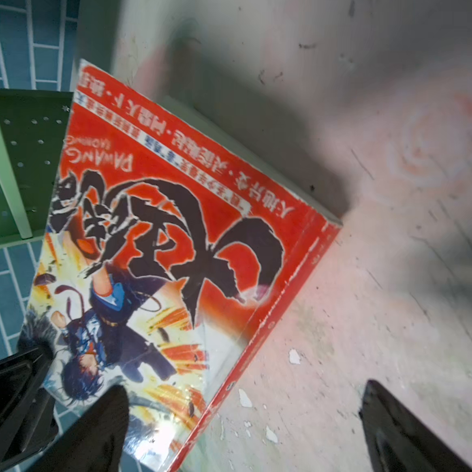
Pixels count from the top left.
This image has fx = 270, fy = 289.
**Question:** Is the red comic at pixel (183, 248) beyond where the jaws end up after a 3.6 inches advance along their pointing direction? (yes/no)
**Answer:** No

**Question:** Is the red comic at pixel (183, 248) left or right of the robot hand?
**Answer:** Left

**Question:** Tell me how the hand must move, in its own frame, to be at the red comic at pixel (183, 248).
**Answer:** Left by 1.1 inches, up by 0.9 inches and forward by 2.2 inches

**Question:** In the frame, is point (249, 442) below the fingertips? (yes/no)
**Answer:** Yes

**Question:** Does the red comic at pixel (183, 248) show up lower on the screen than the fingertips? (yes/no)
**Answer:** No

